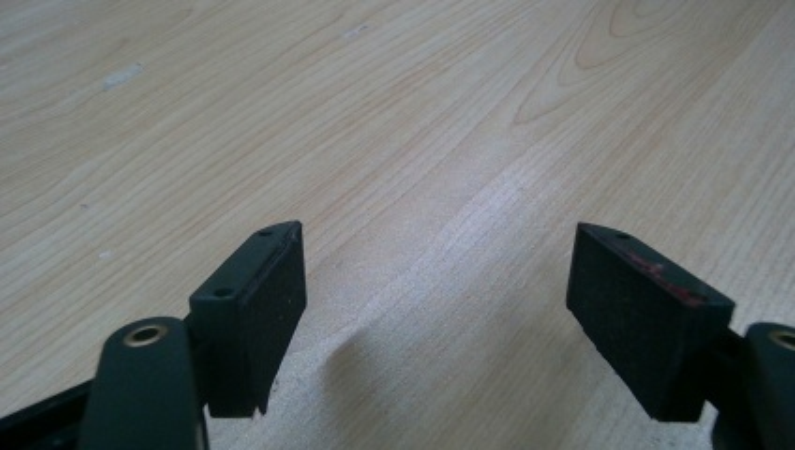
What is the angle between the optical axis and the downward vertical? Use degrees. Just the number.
36

